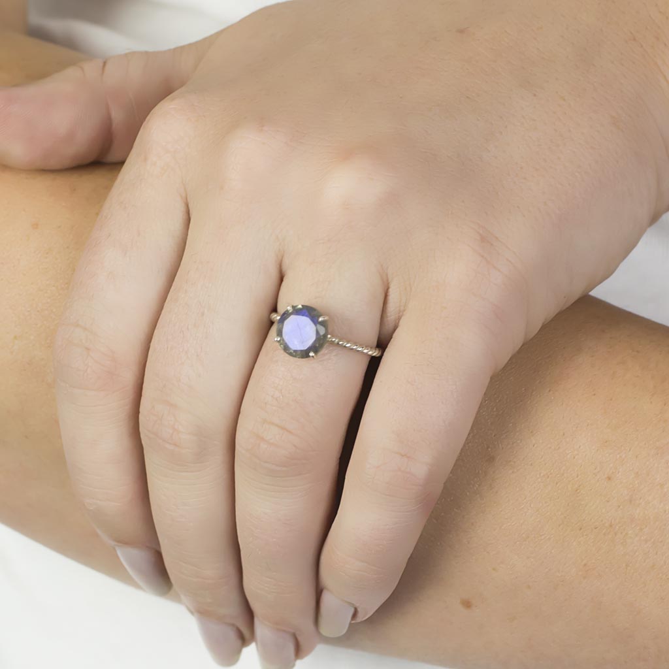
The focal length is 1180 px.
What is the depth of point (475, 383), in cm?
19.6
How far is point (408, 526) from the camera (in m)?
0.198
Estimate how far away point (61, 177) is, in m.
0.253
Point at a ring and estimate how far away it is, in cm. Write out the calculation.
Position in the image: (310, 332)
Endpoints: (270, 316), (381, 354)
Span in pixels = sqrt((381 - 270)**2 + (354 - 316)**2) = 117 px
True span ~ 1.9 cm
Depth = focal length * true span / span in pixels = 1180 * 1.9 / 117 = 19.2 cm
